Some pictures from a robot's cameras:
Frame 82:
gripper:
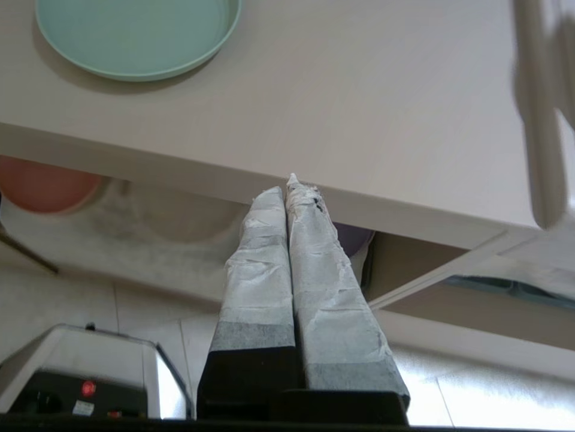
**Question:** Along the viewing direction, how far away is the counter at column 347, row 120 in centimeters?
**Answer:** Roughly 35.9 centimeters.

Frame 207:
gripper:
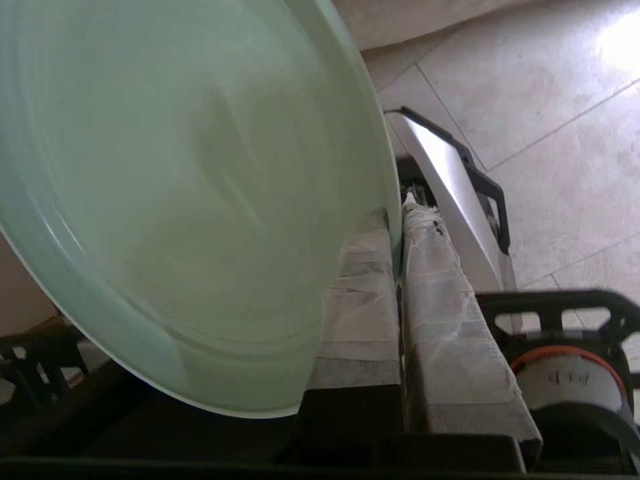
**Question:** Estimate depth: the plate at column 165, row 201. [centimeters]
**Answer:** Around 21.0 centimeters.

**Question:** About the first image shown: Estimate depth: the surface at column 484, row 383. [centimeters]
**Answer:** The depth is 114.2 centimeters.

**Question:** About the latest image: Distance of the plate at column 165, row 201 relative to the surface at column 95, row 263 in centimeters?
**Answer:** The distance is about 4.7 centimeters.

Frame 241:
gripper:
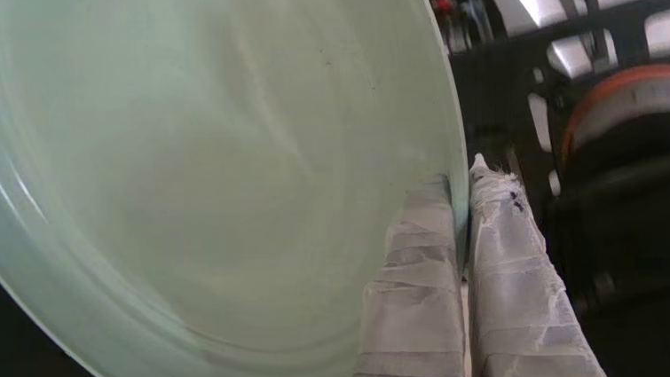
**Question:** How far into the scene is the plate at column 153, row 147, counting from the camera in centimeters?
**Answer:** That's 21.9 centimeters.

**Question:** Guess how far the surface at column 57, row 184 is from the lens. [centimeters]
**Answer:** Approximately 22.3 centimeters.

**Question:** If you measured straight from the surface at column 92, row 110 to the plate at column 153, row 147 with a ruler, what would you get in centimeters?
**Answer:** I get 2.4 centimeters.

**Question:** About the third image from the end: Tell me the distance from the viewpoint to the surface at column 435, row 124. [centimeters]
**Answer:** The camera is 37.2 centimeters from the surface at column 435, row 124.

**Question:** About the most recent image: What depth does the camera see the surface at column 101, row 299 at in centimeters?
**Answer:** Looks like 22.4 centimeters.

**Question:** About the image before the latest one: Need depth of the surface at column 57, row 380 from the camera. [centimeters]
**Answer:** About 58.1 centimeters.

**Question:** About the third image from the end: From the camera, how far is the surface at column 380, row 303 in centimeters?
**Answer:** Somewhere near 73.6 centimeters.

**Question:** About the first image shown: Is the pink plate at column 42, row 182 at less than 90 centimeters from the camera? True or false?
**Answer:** true

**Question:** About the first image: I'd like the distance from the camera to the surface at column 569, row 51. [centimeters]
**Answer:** About 39.1 centimeters from the camera.

